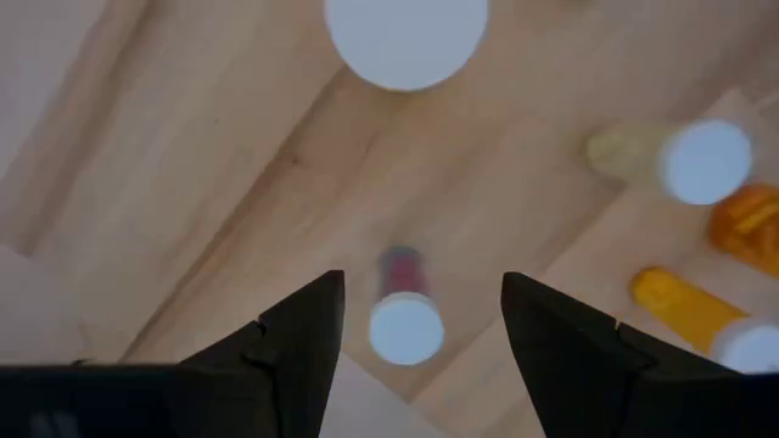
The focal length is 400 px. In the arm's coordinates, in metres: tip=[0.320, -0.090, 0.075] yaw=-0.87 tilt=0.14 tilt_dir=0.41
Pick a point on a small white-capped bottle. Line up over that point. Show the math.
Small white-capped bottle: pixel (405, 319)
Going straight down, the gripper lands at: (407, 227)
Error right in the image: about -0.005 m
Error up in the image: about -0.020 m
Image right, in the arm's axes = (cos(yaw), sin(yaw)) = (cos(-0.87), sin(-0.87)) = (0.645, -0.764)
Image up, in the arm's axes = (-sin(yaw), cos(yaw)) = (0.764, 0.645)
Move = error right * image right + error up * image up = -0.005 * (0.645, -0.764) + (-0.020) * (0.764, 0.645) = (-0.019, -0.009) m
Goal = tip + move = (0.320, -0.090) + (-0.019, -0.009) = (0.301, -0.099) m
Length of the move = sqrt((-0.019)^2 + (-0.009)^2) = 0.021 m
Lined up before the move (within 0.02 m)? 0.021 >= 0.02, so no
